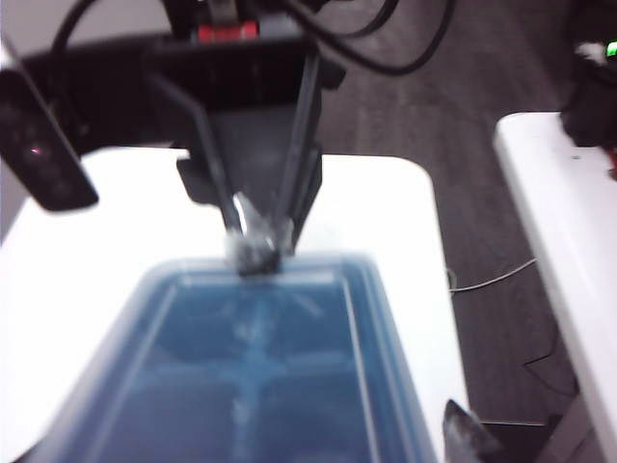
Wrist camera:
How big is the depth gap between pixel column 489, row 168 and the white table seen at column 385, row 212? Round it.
138 cm.
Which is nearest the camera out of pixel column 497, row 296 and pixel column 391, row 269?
Pixel column 391, row 269.
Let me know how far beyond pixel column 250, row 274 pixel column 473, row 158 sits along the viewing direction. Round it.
179 cm.
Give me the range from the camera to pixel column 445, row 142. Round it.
201 cm.
